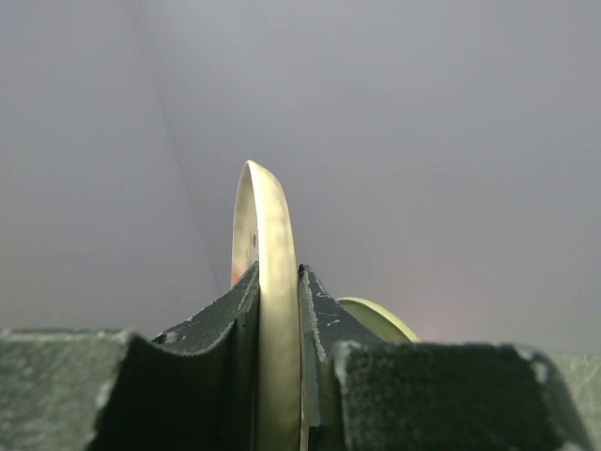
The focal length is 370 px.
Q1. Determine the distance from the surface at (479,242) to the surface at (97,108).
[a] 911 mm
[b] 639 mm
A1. b

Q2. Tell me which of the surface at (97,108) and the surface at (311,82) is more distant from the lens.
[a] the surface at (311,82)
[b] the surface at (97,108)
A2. a

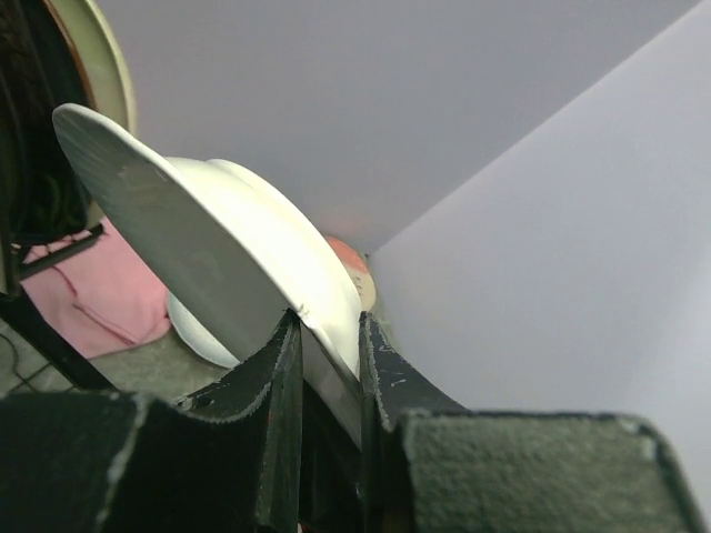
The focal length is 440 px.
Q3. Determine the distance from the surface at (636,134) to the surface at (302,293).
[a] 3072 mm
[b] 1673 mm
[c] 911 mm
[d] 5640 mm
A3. c

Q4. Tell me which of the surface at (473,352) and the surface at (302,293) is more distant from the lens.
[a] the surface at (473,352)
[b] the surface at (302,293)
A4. a

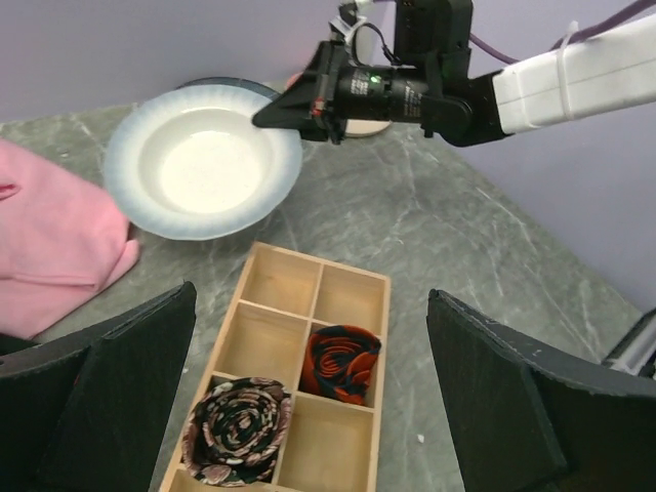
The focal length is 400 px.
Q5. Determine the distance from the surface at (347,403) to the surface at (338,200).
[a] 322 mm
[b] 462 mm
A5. a

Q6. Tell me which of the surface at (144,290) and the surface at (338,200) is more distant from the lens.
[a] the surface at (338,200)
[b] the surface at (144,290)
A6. a

